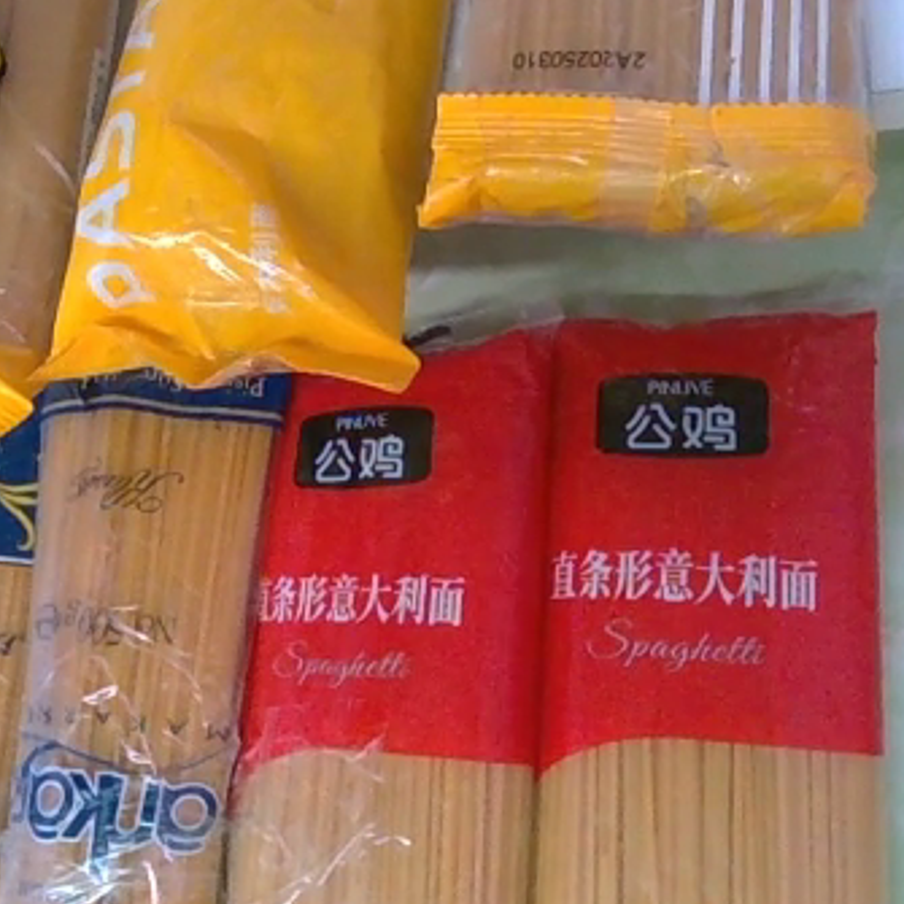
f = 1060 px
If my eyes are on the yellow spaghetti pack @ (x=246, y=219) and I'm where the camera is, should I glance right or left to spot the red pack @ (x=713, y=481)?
Right
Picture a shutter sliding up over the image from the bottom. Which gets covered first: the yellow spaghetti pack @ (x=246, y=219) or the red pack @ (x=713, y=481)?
The red pack
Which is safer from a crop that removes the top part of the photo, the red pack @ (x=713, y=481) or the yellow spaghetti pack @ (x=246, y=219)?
The red pack
